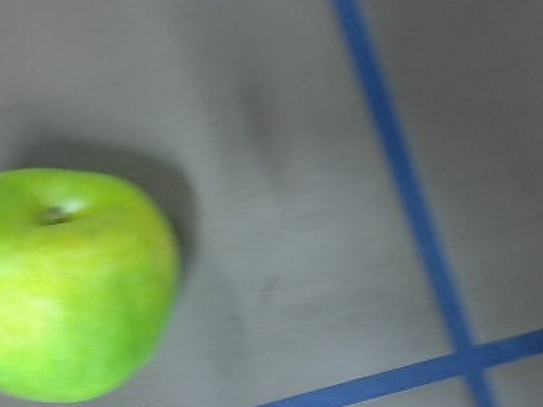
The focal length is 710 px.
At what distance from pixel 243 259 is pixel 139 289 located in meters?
0.051

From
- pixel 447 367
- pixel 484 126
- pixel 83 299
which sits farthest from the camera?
pixel 447 367

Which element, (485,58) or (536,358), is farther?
(536,358)

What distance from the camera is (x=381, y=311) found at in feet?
0.949

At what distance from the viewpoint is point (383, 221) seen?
0.924 feet

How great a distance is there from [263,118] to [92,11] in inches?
3.12

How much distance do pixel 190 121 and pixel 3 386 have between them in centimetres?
11.7

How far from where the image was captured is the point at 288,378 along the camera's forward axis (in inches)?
11.82

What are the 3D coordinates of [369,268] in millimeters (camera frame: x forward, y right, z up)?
(286, 40, -26)

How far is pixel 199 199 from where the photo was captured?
289mm

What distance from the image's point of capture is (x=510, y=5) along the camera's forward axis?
258 millimetres

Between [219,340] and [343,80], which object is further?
[219,340]

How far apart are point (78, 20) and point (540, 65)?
18.0cm

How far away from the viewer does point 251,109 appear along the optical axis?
279mm

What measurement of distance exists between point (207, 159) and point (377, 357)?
0.107 m

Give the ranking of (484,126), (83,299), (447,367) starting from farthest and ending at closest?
(447,367) > (484,126) > (83,299)

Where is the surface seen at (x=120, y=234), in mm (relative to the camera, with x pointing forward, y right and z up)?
(254, -53, -11)

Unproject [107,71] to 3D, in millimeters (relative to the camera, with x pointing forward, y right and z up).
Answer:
(283, -65, 53)

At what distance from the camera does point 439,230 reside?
0.917 ft

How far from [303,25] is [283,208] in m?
0.073

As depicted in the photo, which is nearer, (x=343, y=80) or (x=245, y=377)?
(x=343, y=80)

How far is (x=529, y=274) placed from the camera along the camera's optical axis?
278 mm

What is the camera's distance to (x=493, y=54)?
26.3 cm
